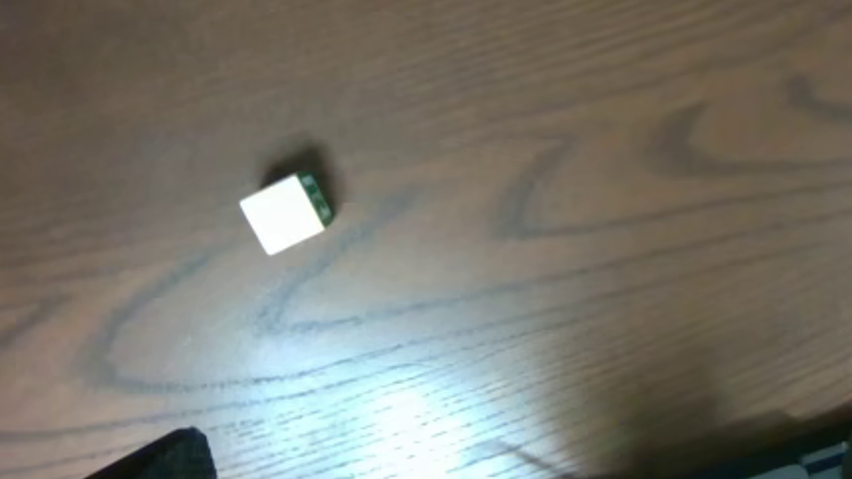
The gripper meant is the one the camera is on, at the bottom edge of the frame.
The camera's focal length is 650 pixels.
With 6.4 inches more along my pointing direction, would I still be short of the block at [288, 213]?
yes

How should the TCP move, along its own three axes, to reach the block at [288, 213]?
left: 4.4 inches, down: 1.8 inches and forward: 8.4 inches

